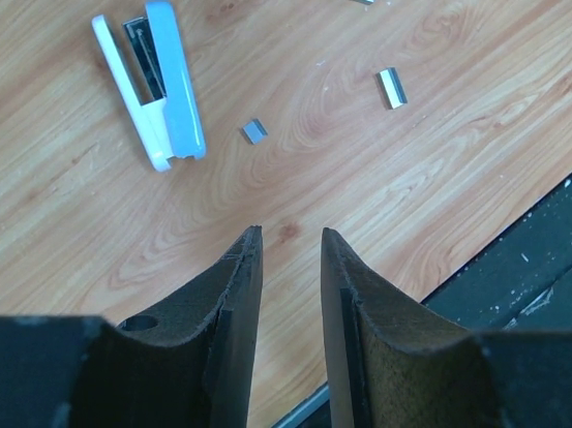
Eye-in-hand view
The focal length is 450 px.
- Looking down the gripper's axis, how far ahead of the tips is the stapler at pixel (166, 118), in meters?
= 0.132
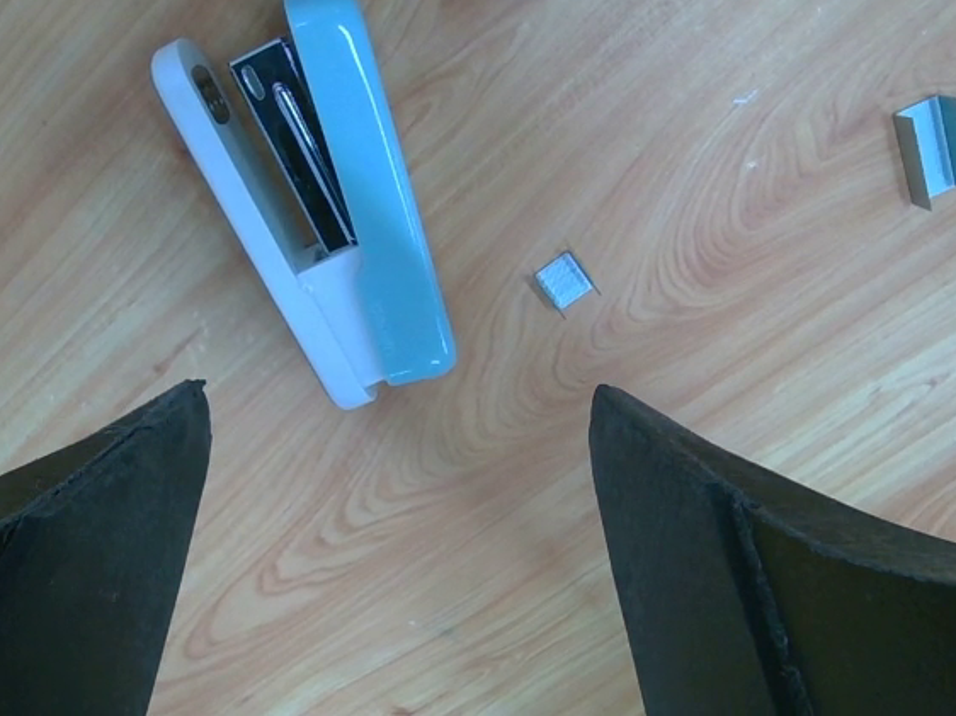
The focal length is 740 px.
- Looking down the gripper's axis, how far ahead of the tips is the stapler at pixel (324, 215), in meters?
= 0.057
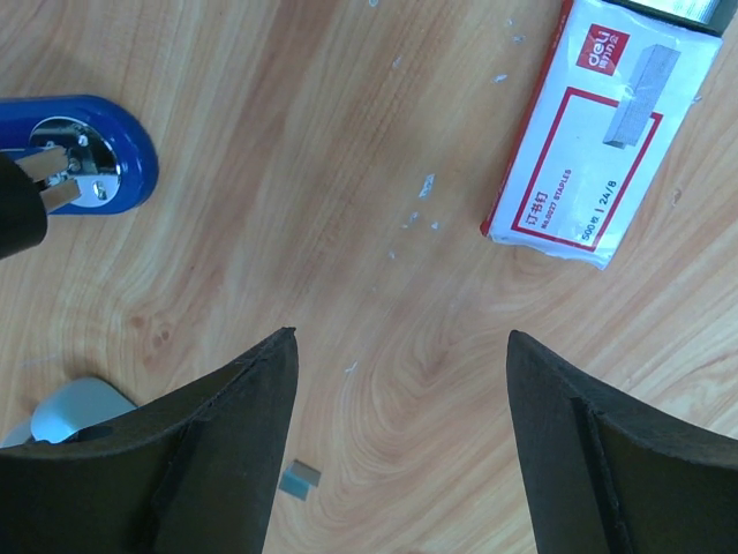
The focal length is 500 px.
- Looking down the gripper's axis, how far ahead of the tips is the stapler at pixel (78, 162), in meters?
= 0.043
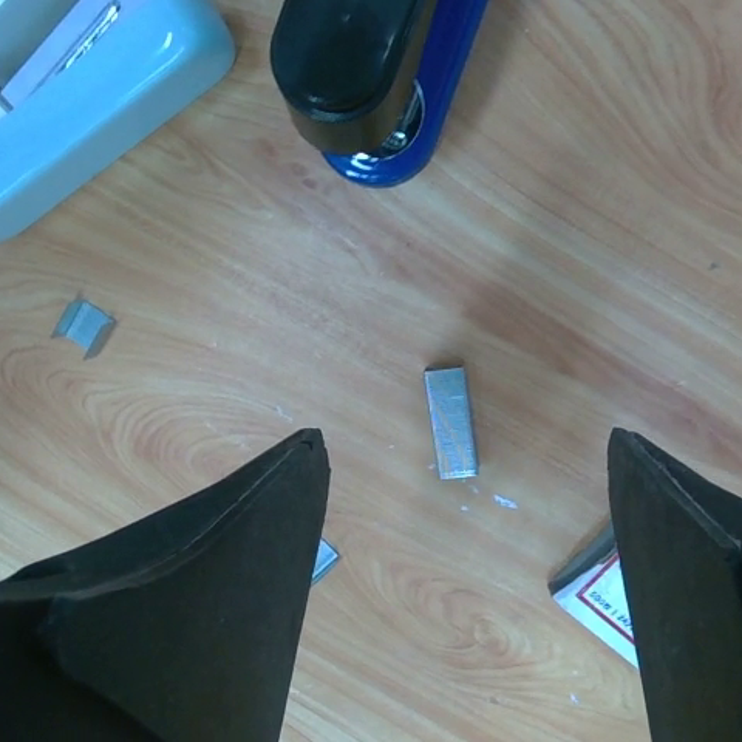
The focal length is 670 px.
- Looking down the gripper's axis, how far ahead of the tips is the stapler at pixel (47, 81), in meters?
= 0.094
